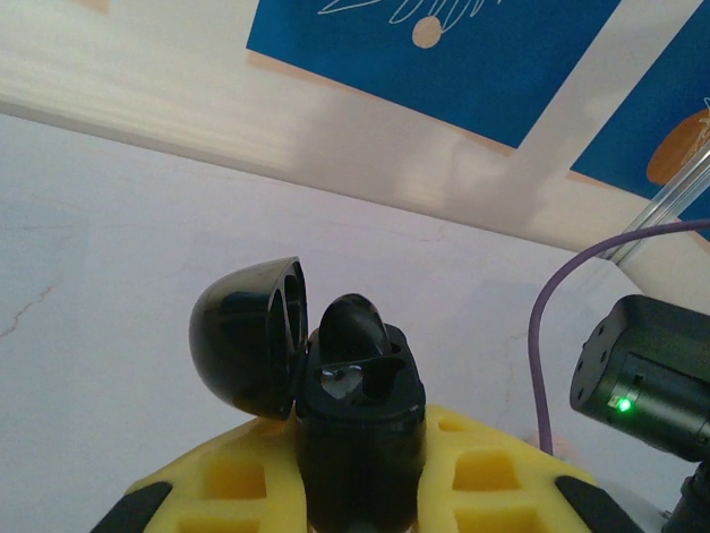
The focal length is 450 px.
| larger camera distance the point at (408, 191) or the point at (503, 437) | the point at (408, 191) |
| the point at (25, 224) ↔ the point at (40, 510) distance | 21.8 cm |
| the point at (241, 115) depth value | 51.6 cm |
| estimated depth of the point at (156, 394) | 28.0 cm |
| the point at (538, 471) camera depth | 6.2 cm |
